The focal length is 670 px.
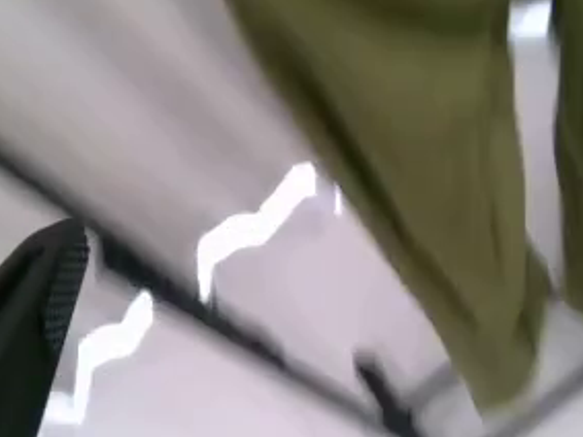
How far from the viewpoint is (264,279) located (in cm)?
143.1

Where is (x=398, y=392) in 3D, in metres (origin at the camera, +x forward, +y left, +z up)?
(1.156, -0.189, -0.307)

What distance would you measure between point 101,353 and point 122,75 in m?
0.692

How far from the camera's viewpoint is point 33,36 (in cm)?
105.4

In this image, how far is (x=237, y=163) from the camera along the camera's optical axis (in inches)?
54.69

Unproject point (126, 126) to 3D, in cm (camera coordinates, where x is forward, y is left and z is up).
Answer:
(122.1, 29.8, 16.5)

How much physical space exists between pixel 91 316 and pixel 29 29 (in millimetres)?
658

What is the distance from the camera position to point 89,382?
5.038 feet

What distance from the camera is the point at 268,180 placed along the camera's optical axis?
1.455m

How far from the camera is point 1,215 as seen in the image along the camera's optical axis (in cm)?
119.9

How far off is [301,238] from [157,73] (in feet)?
1.539

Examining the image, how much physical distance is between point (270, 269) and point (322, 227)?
143 mm

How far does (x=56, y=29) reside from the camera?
1.063 m

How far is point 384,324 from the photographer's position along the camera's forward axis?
1.237 meters

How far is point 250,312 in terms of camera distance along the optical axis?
1.402 metres

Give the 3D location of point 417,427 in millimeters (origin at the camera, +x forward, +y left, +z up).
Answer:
(1107, -213, -354)

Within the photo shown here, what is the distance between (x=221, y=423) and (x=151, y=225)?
42.6 centimetres
